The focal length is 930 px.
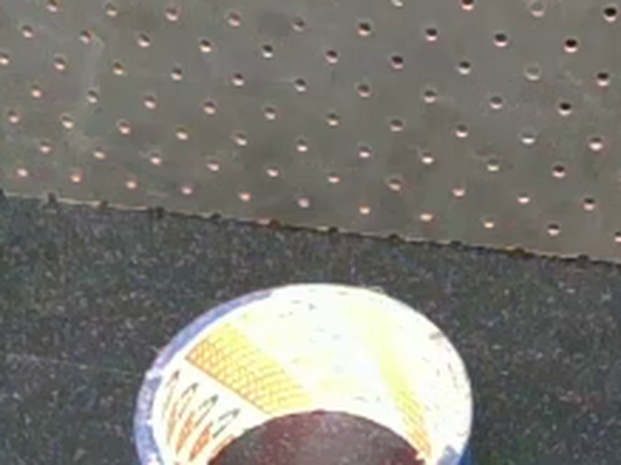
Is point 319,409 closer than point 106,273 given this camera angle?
Yes

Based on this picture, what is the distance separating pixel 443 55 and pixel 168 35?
4.35 inches

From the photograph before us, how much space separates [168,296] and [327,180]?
0.252ft

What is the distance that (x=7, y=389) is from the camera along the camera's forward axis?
334 mm

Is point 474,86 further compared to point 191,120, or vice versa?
point 191,120

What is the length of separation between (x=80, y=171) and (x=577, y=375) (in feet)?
0.750

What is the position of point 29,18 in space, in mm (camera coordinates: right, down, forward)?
(-113, -88, 386)

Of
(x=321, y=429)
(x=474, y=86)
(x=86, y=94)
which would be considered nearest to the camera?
(x=321, y=429)

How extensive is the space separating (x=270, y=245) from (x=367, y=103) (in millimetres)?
73

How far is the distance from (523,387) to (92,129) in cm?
21.1

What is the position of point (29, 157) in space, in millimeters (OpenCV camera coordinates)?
(-121, -34, 422)

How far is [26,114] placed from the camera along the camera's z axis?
1.347 feet

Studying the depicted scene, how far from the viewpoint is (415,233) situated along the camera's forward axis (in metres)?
0.381

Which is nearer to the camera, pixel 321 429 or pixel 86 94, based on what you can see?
pixel 321 429

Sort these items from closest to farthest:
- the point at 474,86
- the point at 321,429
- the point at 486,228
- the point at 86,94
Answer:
the point at 321,429
the point at 474,86
the point at 486,228
the point at 86,94

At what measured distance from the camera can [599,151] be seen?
0.338m

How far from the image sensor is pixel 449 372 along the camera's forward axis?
250 mm

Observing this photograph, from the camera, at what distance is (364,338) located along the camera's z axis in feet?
0.921

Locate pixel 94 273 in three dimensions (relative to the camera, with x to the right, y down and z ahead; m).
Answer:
(-0.083, 0.015, 0.382)

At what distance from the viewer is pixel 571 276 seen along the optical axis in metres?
0.356

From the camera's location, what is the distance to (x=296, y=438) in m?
0.297

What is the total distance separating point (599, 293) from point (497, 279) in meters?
0.039

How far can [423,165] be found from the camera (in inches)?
14.35
